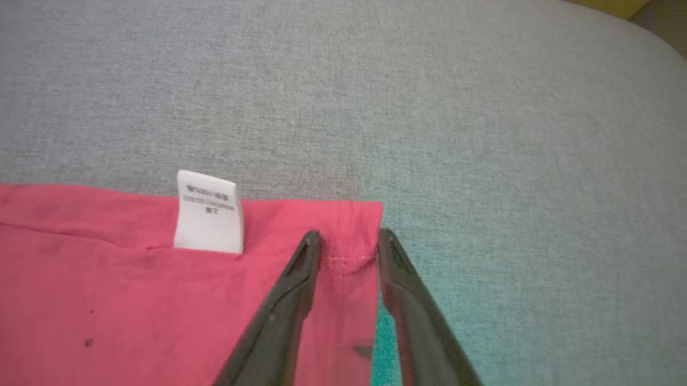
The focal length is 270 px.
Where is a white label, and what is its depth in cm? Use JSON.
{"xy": [207, 211], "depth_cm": 10.2}
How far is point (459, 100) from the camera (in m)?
0.169
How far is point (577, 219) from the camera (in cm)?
15.2
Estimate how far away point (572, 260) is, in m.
0.144
